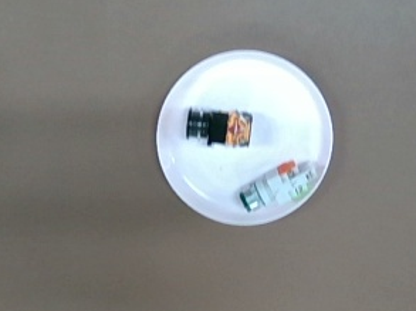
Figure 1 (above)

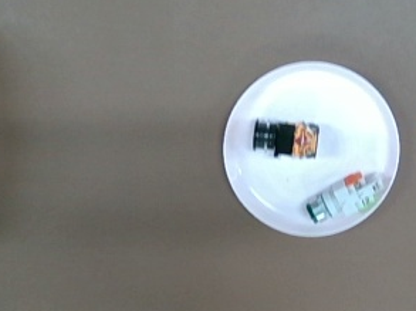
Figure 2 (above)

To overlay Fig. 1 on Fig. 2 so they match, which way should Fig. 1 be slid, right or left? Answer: right
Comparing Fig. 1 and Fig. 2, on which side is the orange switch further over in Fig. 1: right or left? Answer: left
